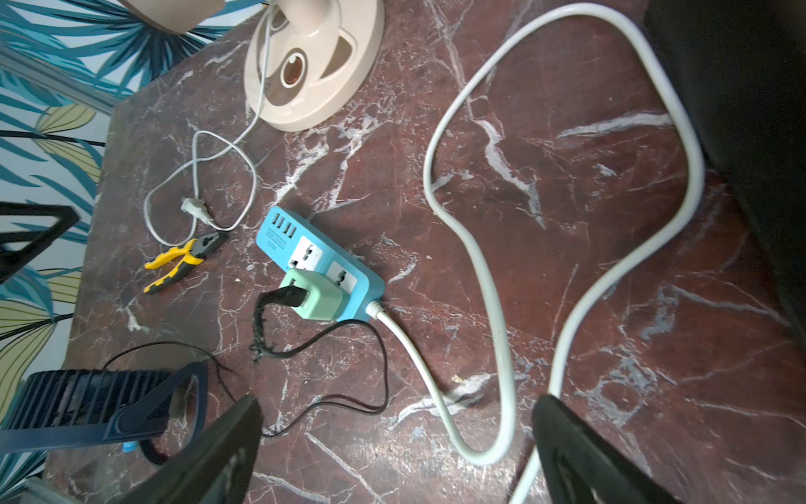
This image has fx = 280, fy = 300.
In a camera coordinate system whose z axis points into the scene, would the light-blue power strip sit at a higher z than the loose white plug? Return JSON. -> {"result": "no"}
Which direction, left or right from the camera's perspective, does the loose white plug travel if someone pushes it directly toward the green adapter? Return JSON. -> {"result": "right"}
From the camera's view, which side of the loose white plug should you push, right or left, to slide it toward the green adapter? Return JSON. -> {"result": "left"}
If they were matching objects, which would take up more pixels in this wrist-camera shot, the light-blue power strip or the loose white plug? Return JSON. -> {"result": "the light-blue power strip"}
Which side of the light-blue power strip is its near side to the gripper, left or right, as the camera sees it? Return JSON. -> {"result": "right"}
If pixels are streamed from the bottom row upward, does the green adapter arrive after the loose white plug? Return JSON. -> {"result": "no"}
